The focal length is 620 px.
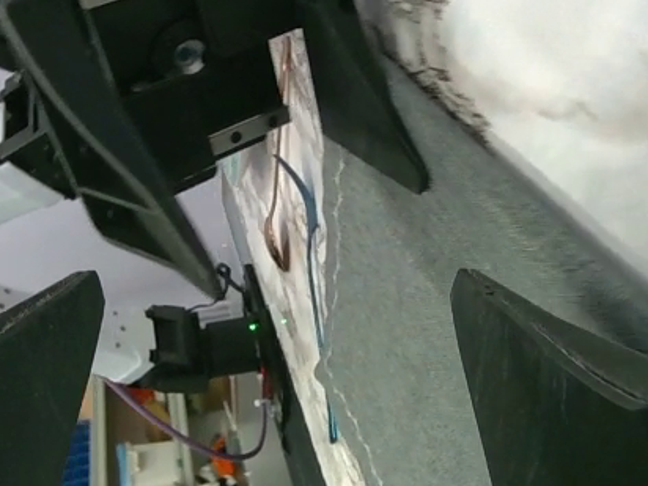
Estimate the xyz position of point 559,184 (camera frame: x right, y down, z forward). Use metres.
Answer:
(0.064, -0.016, 0.170)

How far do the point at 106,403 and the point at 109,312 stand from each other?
7.370 ft

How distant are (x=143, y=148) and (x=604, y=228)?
14.7 cm

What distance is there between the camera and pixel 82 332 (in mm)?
136

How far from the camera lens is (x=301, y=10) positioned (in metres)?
0.26

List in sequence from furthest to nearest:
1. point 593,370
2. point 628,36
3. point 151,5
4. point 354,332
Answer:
point 354,332 > point 151,5 > point 628,36 > point 593,370

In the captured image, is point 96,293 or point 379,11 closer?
point 96,293

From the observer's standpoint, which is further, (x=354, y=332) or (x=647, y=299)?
(x=354, y=332)

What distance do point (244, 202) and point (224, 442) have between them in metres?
2.00

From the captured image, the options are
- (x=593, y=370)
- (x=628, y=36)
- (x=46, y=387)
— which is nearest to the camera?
(x=593, y=370)

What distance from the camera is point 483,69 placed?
0.20 metres

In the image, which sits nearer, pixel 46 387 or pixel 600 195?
pixel 46 387

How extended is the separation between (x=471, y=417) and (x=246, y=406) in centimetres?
72.4

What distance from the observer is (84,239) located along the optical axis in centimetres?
89.6

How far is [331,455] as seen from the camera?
0.49 m

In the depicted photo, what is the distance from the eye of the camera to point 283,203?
0.52 m

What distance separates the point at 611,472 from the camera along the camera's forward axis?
77mm

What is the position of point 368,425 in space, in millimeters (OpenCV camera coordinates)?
(26, 107, 372)

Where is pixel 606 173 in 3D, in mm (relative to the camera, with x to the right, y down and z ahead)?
(69, -17, 151)

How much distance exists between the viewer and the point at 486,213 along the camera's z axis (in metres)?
0.21

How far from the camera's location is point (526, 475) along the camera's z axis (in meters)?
0.11

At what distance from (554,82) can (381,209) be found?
0.468 ft

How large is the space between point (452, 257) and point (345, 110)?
0.08m
